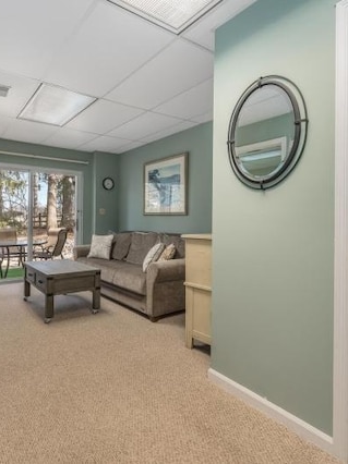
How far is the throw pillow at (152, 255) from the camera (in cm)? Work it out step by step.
Edge pixels: (163, 243), (142, 271)
Physical span ~ 43.3 cm
Span in pixels = sqrt((163 - 142)**2 + (271 - 243)**2) = 35 px
Focal length ~ 290 px
Depth = focal length * physical span / span in pixels = 290 * 43.3 / 35 = 358.8 cm
